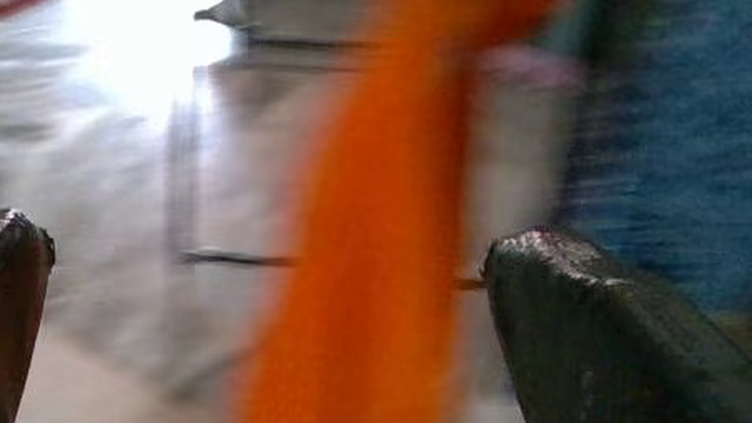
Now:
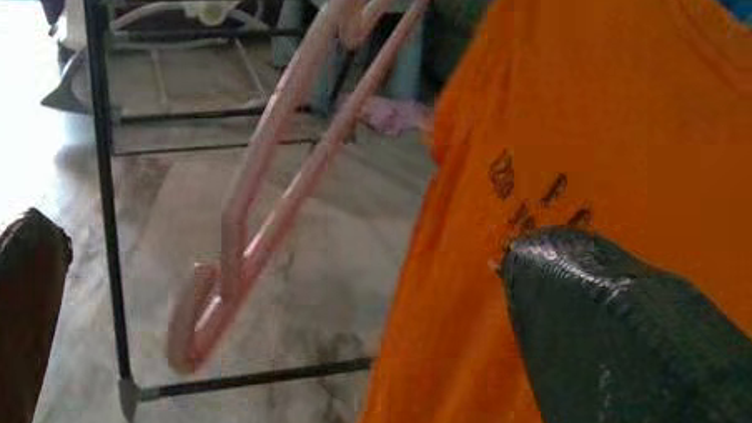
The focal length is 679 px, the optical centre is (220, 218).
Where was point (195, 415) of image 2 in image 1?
[238, 283]
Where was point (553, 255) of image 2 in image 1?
on the gripper
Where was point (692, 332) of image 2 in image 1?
on the gripper
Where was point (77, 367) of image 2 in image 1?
[154, 227]
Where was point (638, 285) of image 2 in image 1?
on the gripper
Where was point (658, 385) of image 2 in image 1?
on the gripper
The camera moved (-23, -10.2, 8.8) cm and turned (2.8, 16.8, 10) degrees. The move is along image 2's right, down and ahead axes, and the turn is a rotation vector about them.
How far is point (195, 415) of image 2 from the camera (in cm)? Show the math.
Match in image 1: (238, 283)
Lens distortion: small
With the camera's turn undone = (238, 283) rotated by (-2.8, -16.8, -10) degrees = (50, 333)
Shift in x = 50 − 195 = -145 px
Pixels from centre = 50 − 220 = -170 px
Depth = (focal length × move right − pixels from centre × move ahead) / shift = (679 × (-23) − (-170) × 8.8) / (-145) = (-15617 − (-1496)) / (-145) = -14121 / (-145) = 97.4 cm
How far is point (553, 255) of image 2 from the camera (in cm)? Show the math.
Match in image 1: it moves with the camera, so can't triangulate
Estimated depth ≈ 8.8 cm
